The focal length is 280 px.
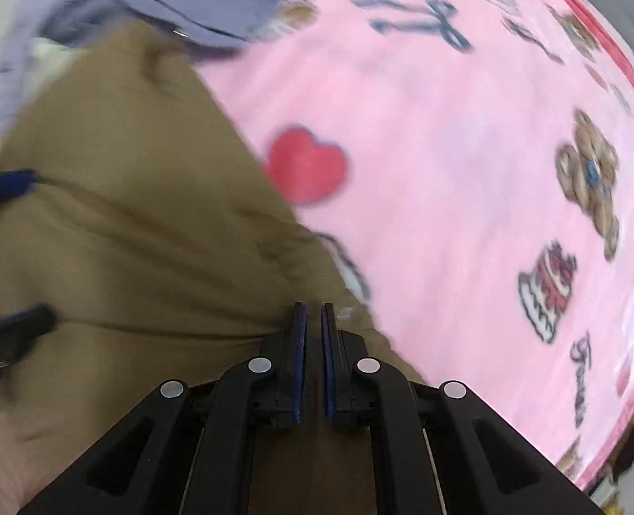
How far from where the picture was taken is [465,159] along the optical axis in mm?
249

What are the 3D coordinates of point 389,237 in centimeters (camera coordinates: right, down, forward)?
(6.3, -1.7, 24.4)

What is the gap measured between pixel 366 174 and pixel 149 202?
18.6 centimetres

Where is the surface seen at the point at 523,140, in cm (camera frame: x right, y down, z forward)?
(24.7, -13.7, 25.2)

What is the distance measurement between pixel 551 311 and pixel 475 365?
0.382 feet

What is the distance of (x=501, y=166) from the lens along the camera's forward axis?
0.818 feet

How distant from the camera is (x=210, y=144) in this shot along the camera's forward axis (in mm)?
126

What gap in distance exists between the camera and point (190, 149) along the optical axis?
121 mm

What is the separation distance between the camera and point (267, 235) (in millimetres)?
136

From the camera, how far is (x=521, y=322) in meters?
0.236

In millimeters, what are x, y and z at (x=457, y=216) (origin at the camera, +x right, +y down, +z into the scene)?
(134, -38, 245)

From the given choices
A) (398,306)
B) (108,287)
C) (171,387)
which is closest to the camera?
(171,387)

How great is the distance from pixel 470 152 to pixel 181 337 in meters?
0.296

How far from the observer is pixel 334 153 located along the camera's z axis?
0.247 metres

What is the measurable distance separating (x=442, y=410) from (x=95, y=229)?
166 mm

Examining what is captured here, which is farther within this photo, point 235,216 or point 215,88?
point 215,88

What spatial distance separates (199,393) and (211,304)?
50 millimetres

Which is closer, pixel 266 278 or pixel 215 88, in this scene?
pixel 266 278

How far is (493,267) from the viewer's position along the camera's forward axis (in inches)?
9.50

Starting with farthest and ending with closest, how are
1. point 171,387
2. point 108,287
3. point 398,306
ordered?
point 398,306, point 108,287, point 171,387

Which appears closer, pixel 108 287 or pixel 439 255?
pixel 108 287

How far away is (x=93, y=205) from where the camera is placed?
0.377 feet
